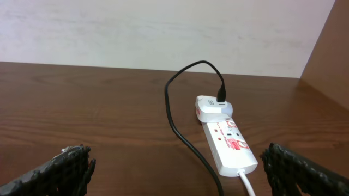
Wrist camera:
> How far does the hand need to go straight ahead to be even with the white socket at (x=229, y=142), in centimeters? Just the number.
17.2
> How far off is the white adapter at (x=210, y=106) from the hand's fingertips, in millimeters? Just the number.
260
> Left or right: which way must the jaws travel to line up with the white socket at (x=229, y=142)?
right
